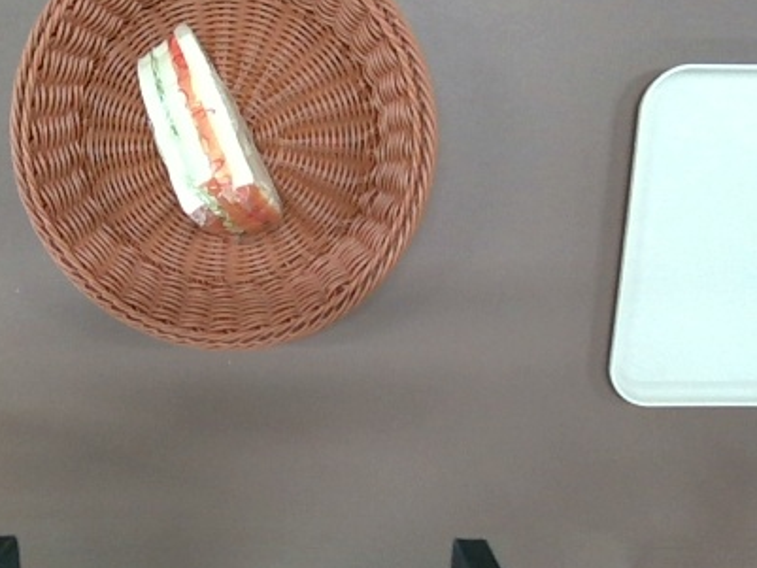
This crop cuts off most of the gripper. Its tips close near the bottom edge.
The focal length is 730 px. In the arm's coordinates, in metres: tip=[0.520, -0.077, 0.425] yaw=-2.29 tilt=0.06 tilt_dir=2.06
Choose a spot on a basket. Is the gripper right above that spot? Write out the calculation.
Basket: pixel (329, 231)
Where the gripper would land: (287, 266)
Offset right in the image ≈ 0.031 m
Offset up in the image ≈ 0.027 m
Image right, in the arm's axes = (cos(yaw), sin(yaw)) = (cos(-2.29), sin(-2.29)) = (-0.659, -0.752)
Image up, in the arm's axes = (-sin(yaw), cos(yaw)) = (0.752, -0.659)
Move = offset right · image right + offset up · image up = 0.031 · (-0.659, -0.752) + 0.027 · (0.752, -0.659) = (0.000, -0.041) m
Target = tip + move = (0.520, -0.077) + (0.000, -0.041) = (0.520, -0.118) m
Distance to move = √(0.000² + (-0.041)²) = 0.041 m
Lined up (within 0.02 m)? 0.041 ≥ 0.02, so no
